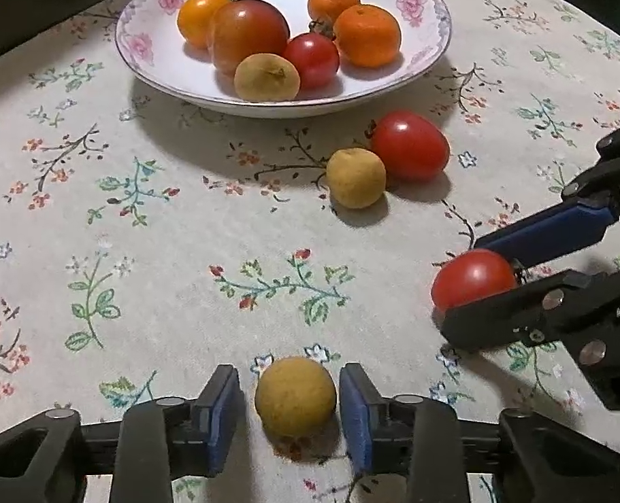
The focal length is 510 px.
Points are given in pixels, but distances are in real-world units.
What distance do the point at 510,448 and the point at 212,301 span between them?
127mm

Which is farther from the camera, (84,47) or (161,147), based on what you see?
(84,47)

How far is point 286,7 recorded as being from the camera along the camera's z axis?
0.297 meters

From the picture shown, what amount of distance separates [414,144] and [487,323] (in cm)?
8.7

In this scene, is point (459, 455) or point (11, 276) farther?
point (11, 276)

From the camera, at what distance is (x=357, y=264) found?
19.8 centimetres

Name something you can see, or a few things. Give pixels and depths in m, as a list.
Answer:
- red tomato (410, 146): 0.208 m
- loose yellow fruit (356, 178): 0.201 m
- small yellow fruit (295, 397): 0.145 m
- floral tablecloth (22, 238): 0.201 m
- white floral plate (420, 61): 0.238 m

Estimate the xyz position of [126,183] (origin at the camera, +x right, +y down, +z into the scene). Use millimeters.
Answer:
(-84, -31, 222)

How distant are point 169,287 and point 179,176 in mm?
59

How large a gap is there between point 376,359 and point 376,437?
70 mm

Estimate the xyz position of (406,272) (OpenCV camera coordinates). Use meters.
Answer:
(0.038, 0.008, 0.197)

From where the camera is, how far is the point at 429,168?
0.695 ft

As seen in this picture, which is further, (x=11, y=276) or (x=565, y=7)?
(x=565, y=7)

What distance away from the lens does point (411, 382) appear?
17.0 centimetres

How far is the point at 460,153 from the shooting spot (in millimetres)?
236

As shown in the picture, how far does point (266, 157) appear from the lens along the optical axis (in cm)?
23.1

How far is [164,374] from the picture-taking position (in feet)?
0.554

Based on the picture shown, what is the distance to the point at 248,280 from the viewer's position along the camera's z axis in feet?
0.634
